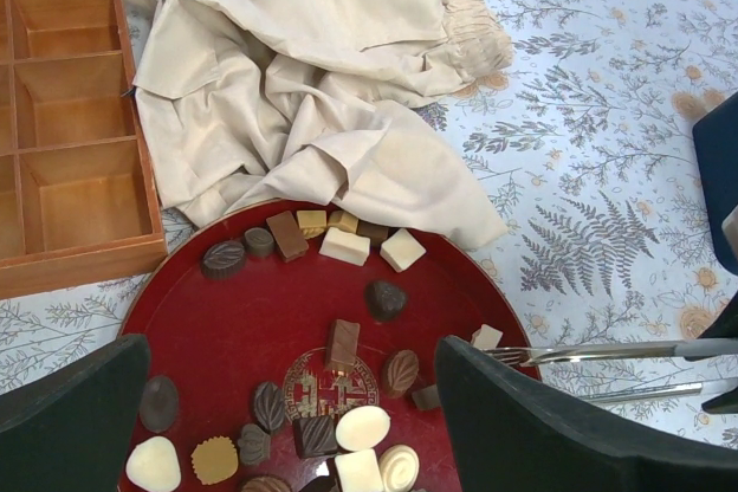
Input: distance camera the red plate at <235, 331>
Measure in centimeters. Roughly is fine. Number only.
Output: 37
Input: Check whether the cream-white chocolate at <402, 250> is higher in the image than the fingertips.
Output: yes
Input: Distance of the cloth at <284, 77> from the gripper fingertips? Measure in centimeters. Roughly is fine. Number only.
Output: 33
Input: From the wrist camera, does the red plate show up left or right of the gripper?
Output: left
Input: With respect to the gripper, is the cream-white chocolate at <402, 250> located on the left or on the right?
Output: right
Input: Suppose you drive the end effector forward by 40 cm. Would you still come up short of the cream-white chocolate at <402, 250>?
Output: no
